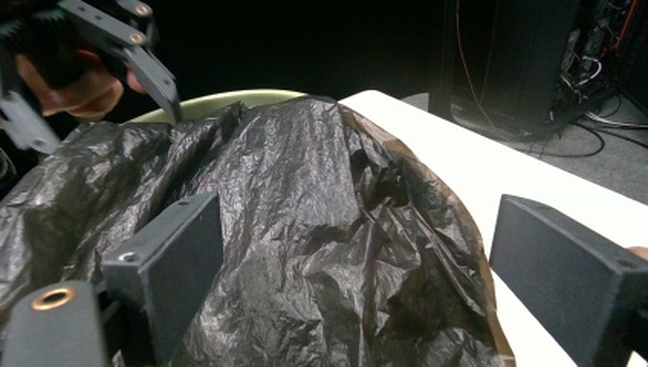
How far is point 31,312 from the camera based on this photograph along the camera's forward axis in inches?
1.98

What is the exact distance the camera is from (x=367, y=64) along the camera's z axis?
1449 millimetres

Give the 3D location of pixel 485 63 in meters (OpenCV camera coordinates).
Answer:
(0.736, -0.545, 1.503)

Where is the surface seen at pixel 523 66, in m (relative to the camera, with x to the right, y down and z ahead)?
(0.862, -0.503, 1.423)

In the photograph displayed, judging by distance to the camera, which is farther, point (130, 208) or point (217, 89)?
point (217, 89)

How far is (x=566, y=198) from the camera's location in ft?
1.319

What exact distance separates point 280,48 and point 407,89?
72.0cm

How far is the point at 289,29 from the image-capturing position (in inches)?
47.16

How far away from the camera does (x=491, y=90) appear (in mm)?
1565

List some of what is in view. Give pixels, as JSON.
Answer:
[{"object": "bag", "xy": [306, 230]}]

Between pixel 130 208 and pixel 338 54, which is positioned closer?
pixel 130 208

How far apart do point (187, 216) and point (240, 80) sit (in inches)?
47.96

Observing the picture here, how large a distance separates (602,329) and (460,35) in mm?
1677

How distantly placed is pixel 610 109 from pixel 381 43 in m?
1.351

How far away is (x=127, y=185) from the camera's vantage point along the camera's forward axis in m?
0.148

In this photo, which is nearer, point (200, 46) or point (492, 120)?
point (200, 46)

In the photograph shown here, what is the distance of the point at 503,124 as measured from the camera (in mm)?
1639

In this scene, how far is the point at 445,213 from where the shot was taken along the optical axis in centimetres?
14.7
